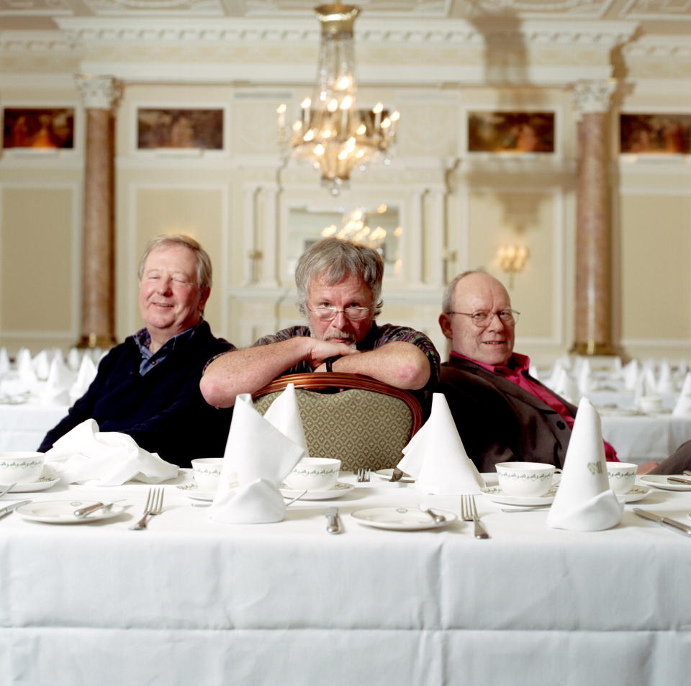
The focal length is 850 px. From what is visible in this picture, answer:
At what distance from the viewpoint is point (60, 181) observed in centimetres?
1198

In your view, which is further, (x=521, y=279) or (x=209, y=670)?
(x=521, y=279)

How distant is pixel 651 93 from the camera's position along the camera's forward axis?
11945 mm

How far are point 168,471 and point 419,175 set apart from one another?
1001cm

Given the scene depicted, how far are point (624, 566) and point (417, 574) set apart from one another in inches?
14.2

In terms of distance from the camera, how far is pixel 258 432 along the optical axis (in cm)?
169

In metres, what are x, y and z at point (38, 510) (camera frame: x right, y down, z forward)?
(-0.60, 0.33, 1.65)

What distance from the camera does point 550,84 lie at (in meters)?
11.5

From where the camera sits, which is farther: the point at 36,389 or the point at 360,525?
the point at 36,389

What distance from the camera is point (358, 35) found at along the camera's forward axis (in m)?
11.3

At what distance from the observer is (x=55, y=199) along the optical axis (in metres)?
12.0

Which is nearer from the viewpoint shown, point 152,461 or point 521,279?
point 152,461

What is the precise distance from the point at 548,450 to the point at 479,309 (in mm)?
589

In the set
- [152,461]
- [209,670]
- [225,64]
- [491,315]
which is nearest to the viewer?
[209,670]

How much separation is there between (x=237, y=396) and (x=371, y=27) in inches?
410

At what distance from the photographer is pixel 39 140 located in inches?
471

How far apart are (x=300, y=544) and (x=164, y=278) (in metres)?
1.90

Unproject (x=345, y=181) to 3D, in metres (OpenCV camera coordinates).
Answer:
(0.00, -1.70, 8.94)

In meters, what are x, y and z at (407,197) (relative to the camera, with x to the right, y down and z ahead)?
(0.86, -2.00, 11.73)

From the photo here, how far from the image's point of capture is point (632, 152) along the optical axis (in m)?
11.9

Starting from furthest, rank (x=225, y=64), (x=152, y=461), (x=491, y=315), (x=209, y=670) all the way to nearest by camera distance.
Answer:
(x=225, y=64), (x=491, y=315), (x=152, y=461), (x=209, y=670)

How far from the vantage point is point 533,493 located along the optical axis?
1.85 m

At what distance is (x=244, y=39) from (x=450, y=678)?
11.0 m
